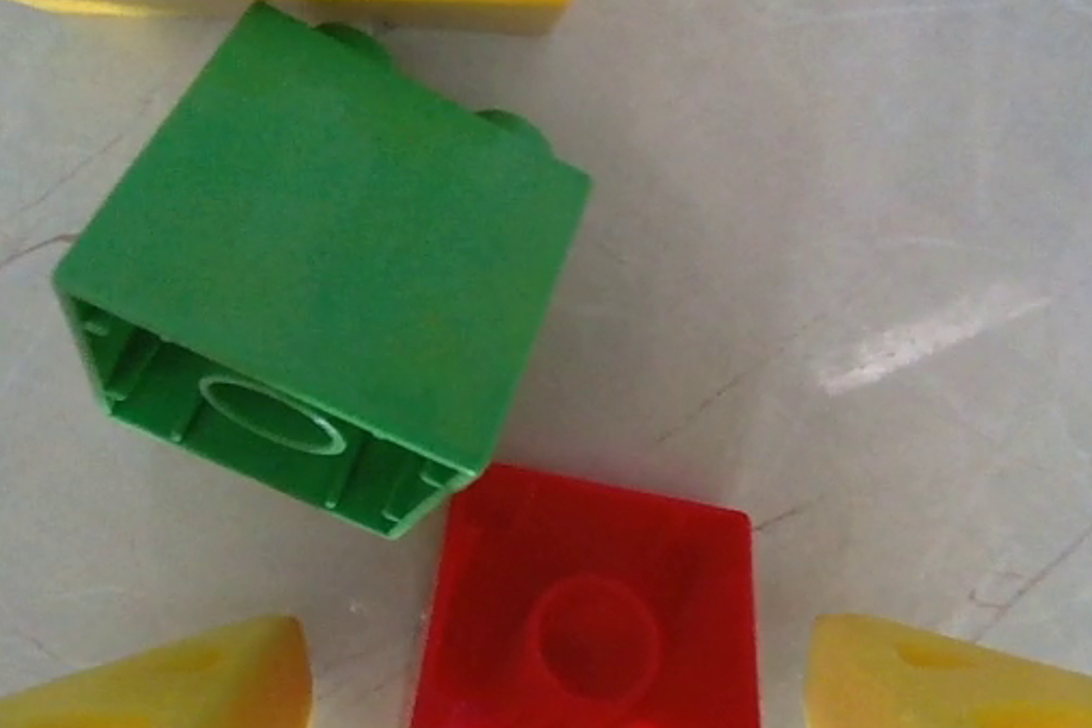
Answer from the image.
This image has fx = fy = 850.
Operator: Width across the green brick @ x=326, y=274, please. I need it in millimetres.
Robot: 33 millimetres
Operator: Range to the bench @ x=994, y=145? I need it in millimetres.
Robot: 89 millimetres
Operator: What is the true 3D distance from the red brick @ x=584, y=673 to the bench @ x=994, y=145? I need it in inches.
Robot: 2.7 inches
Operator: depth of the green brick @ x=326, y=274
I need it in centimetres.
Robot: 6.4 centimetres
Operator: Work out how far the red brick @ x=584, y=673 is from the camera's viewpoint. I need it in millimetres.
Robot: 76 millimetres
